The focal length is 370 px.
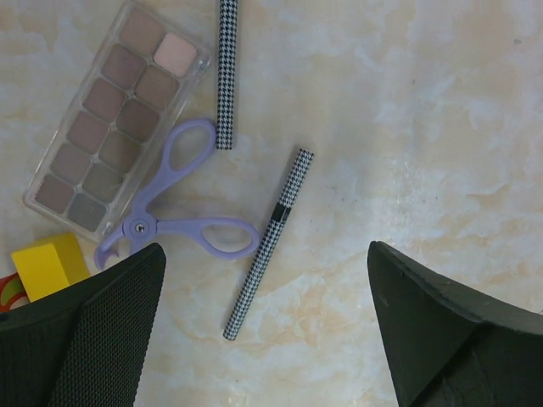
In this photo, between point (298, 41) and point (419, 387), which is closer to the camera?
point (419, 387)

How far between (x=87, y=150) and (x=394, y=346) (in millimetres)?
187

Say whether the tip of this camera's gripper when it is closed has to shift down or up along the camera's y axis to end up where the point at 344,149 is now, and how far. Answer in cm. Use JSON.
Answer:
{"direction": "up", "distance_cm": 5.2}

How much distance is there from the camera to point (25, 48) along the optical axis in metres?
0.199

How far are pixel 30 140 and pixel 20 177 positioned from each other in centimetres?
2.3

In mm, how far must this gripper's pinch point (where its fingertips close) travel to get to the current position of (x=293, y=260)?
88

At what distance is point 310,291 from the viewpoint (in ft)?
0.784

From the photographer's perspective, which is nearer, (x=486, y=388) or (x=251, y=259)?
(x=486, y=388)

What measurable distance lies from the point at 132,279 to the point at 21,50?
0.556ft

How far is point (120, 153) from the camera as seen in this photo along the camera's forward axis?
0.209m

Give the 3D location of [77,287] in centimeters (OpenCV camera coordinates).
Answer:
(-5.2, 2.2, 9.6)

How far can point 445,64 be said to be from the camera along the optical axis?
21.4cm

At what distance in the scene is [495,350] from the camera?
0.067 metres

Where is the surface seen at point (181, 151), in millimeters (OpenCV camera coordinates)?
(-53, -30, 213)

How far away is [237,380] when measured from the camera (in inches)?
9.83

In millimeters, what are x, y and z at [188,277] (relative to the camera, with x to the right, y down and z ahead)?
(-53, 47, 232)

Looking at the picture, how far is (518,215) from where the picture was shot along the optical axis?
236mm

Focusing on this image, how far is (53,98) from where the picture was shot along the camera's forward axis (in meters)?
0.205

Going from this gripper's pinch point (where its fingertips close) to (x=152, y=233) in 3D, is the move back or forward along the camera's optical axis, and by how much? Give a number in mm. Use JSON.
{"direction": "forward", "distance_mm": 59}

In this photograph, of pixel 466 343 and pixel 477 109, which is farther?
pixel 477 109

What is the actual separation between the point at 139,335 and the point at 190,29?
0.536ft

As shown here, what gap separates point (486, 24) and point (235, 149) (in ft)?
0.530

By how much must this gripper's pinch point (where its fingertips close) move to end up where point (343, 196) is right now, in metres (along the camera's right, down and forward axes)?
(0.046, -0.024, 0.078)

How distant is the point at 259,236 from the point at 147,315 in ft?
0.364

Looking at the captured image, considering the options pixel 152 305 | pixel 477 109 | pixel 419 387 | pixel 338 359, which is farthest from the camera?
pixel 338 359

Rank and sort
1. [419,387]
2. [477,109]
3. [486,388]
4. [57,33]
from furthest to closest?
1. [477,109]
2. [57,33]
3. [419,387]
4. [486,388]

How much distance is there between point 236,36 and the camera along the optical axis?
0.666 feet
